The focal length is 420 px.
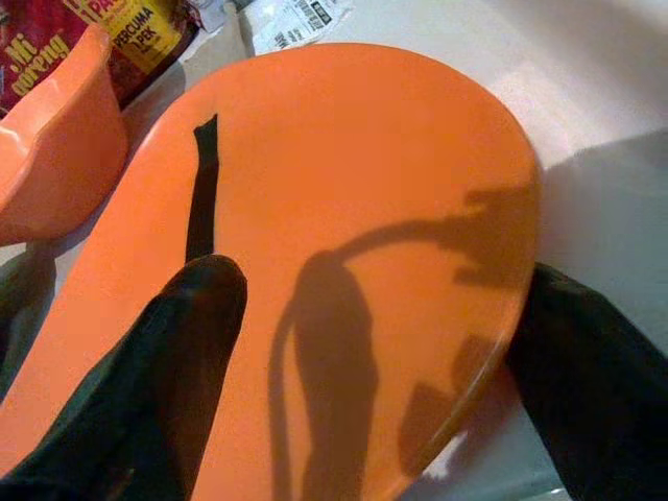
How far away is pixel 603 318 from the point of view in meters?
0.07

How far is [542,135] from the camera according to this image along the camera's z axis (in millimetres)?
112

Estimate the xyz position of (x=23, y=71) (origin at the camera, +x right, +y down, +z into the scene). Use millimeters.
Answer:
(-249, -138, 341)

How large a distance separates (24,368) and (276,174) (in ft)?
0.52

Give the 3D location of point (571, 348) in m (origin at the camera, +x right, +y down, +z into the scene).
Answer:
(0.040, 0.018, 0.071)

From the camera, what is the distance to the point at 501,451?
0.09 metres

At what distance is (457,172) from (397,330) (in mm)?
42

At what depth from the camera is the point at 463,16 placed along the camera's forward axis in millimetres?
158

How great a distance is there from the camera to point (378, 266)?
0.365 feet

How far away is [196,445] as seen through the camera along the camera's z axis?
0.07 m

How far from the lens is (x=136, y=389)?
0.193ft

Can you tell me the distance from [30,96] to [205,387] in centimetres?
36.9

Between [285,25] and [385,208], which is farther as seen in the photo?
[285,25]

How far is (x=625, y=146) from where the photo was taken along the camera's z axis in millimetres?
100

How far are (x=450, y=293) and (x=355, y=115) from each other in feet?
0.25

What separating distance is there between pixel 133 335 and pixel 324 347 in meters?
0.06

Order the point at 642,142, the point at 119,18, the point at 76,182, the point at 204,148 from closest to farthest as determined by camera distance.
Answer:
the point at 642,142 → the point at 204,148 → the point at 76,182 → the point at 119,18

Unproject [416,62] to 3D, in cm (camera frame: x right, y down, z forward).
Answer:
(2.7, -5.8, 13.6)

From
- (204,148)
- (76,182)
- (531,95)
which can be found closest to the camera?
(531,95)

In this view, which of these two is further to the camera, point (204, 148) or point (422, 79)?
point (204, 148)

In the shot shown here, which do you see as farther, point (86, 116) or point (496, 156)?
point (86, 116)

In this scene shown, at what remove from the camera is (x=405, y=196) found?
115 millimetres

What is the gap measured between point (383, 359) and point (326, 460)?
0.084 ft
